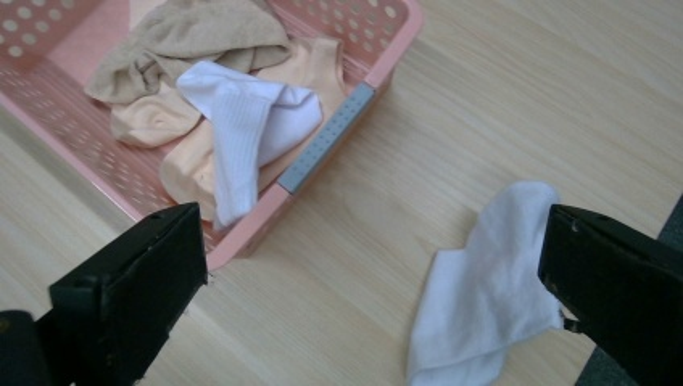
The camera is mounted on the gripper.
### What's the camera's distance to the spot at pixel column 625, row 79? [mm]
Relative to the camera, the spot at pixel column 625, row 79 sits at a depth of 292 mm.

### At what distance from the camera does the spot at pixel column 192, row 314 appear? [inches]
The distance from the camera to the spot at pixel column 192, row 314 is 10.2 in.

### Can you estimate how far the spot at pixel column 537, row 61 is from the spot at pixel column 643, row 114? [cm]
The straight-line distance between the spot at pixel column 643, row 114 and the spot at pixel column 537, row 61 is 9.4 cm.

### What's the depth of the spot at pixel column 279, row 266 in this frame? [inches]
The spot at pixel column 279, row 266 has a depth from the camera of 10.5 in.

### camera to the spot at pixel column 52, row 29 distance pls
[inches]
In camera coordinates, the spot at pixel column 52, row 29 has a depth of 12.0 in.

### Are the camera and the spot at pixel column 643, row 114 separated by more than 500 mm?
no

